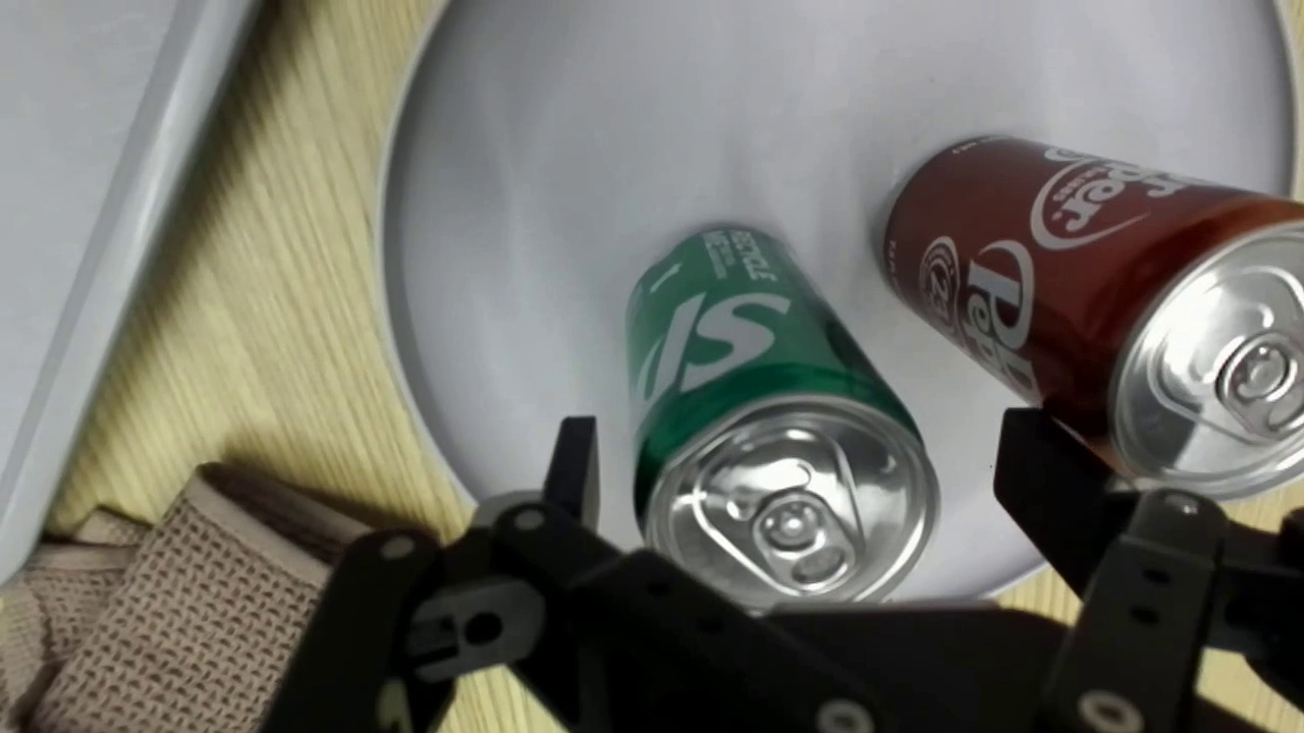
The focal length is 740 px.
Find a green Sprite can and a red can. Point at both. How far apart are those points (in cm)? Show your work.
Green Sprite can: pixel (785, 480), depth ≈ 13.2 cm
Red can: pixel (1102, 271), depth ≈ 13.5 cm
Offset across the image ≈ 6.9 cm
Depth offset = 13.5 - 13.2 = 0.3 cm
Total distance = sqrt(offset across the image^2 + depth offset^2) = sqrt(6.9^2 + 0.3^2) = 6.9 cm
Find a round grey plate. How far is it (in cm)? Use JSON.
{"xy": [613, 123], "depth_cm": 20.5}
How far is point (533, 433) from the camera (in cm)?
23.9
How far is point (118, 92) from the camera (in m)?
0.194
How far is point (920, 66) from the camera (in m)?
0.204
